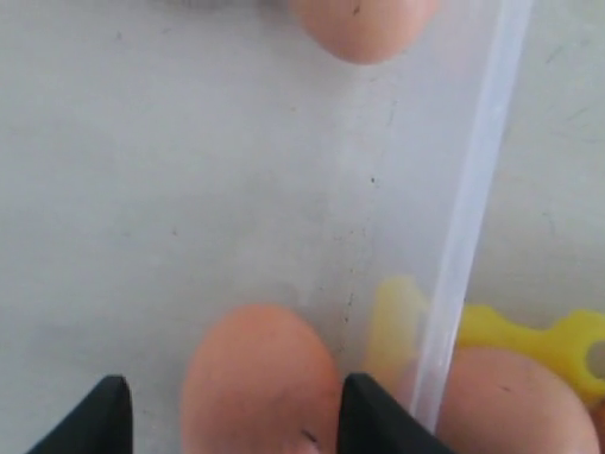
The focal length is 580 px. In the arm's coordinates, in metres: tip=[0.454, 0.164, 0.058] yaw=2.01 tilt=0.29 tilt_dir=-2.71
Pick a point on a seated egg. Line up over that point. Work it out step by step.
Seated egg: at (516, 428)
Spot straight below the gripper: (237, 386)
Error right in the picture ≈ 0.056 m
Error up in the picture ≈ -0.001 m
Picture right, in the arm's axes = (cos(yaw), sin(yaw)) = (cos(2.01), sin(2.01)) = (-0.425, 0.905)
Picture up, in the arm's axes = (-sin(yaw), cos(yaw)) = (-0.905, -0.425)
Move = error right × picture right + error up × picture up = 0.056 × (-0.425, 0.905) + (-0.001) × (-0.905, -0.425) = (-0.023, 0.051) m
Target = tip + move = (0.454, 0.164) + (-0.023, 0.051) = (0.431, 0.215) m
Distance to move = √((-0.023)² + 0.051²) = 0.056 m
Lined up to begin with (within 0.02 m)? 0.056 ≥ 0.02, so no
